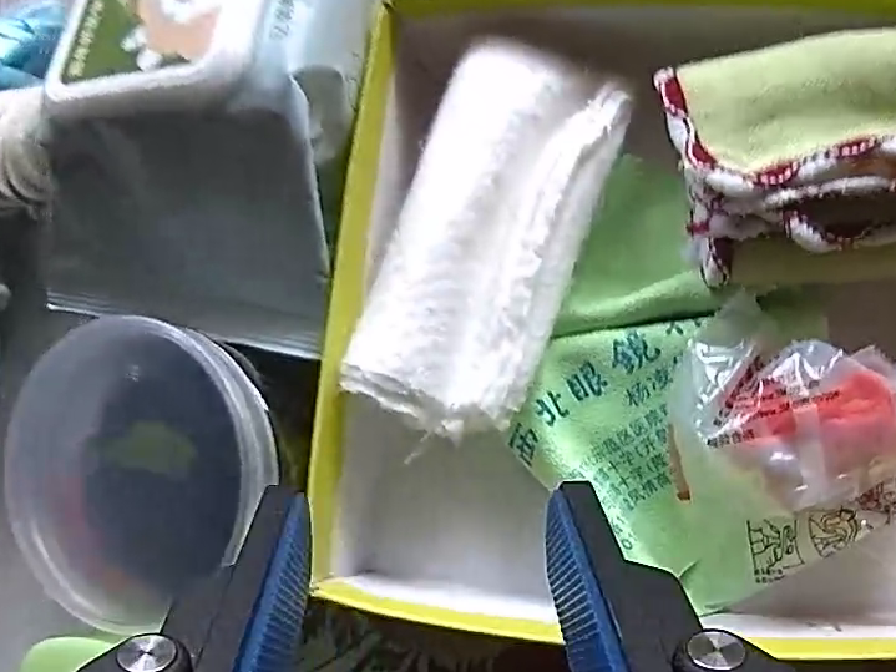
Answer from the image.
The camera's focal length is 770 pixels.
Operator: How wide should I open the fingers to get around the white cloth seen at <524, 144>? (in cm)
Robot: 4.2 cm, roughly.
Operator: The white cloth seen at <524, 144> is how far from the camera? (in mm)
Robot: I'd estimate 181 mm.
